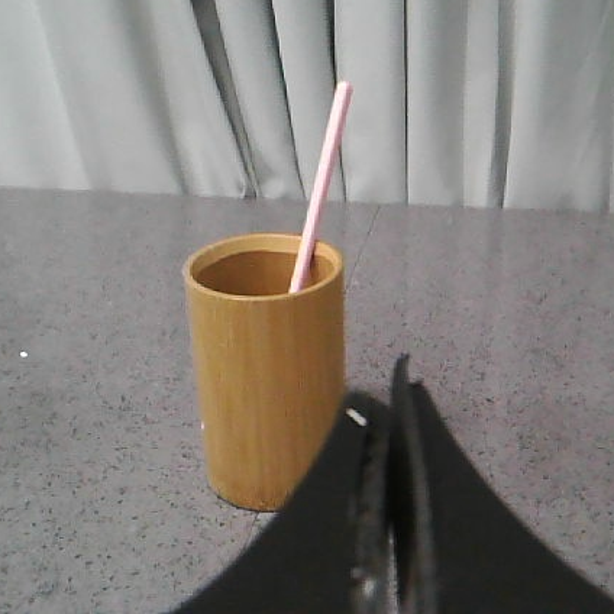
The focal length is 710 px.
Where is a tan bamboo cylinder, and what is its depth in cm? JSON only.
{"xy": [265, 369], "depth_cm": 34.7}
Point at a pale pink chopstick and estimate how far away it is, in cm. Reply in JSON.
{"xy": [322, 186], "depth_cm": 37.5}
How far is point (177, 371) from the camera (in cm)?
50.8
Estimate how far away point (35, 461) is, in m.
0.426
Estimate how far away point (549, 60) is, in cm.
72.3
